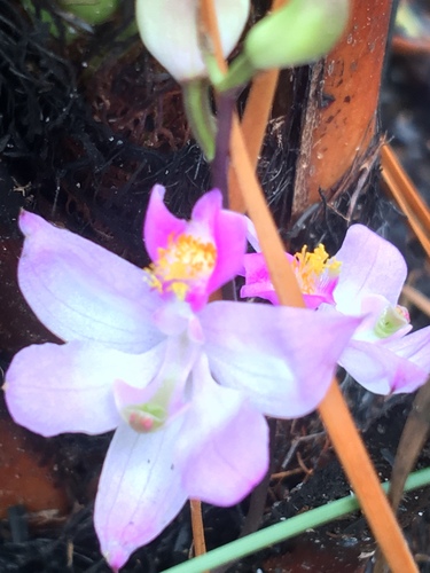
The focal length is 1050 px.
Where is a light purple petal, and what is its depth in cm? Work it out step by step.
Location: (72, 385)
Edges: (6, 399), (158, 367)
Size in the image = sqrt((158 - 6)^2 + (399 - 367)^2) = 155 px
Physical size ≈ 1.6 cm
Depth = focal length * physical size / size in the image = 1050 * 1.6 / 155 = 10.8 cm
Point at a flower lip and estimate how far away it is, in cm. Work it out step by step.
Location: (193, 248)
Edges: (178, 300), (209, 191)
Size in the image = sqrt((209 - 178)^2 + (300 - 191)^2) = 113 px
Physical size ≈ 1.1 cm
Depth = focal length * physical size / size in the image = 1050 * 1.1 / 113 = 10.2 cm
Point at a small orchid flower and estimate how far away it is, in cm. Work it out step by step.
Location: (163, 365)
Edges: (29, 213), (242, 495)
Size in the image = sqrt((242 - 29)^2 + (495 - 213)^2) = 353 px
Physical size ≈ 3.6 cm
Depth = focal length * physical size / size in the image = 1050 * 3.6 / 353 = 10.7 cm
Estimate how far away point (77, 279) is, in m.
0.111
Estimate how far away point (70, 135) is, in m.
0.139
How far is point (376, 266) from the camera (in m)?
0.134
